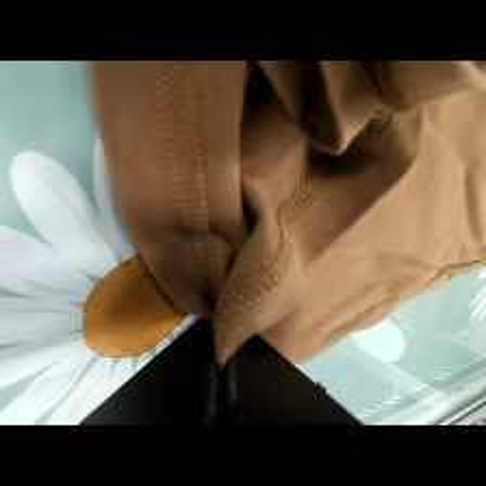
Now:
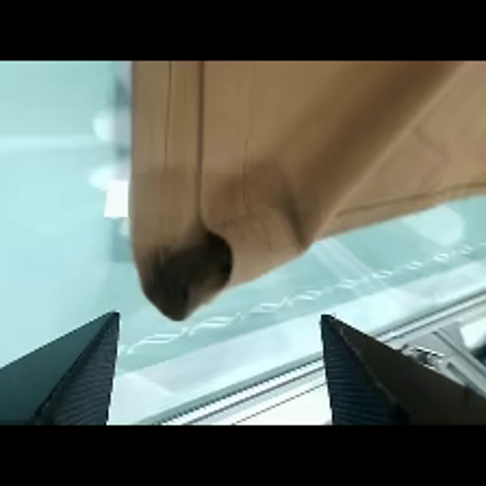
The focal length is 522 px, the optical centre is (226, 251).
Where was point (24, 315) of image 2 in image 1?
out of view
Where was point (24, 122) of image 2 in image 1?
out of view
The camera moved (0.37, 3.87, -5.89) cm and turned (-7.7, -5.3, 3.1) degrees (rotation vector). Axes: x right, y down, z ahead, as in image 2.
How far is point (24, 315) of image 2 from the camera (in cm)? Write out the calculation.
Match in image 1: out of view, so can't triangulate
Depth ≈ 21.7 cm
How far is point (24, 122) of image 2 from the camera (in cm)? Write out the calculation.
Match in image 1: out of view, so can't triangulate
Depth ≈ 17.1 cm
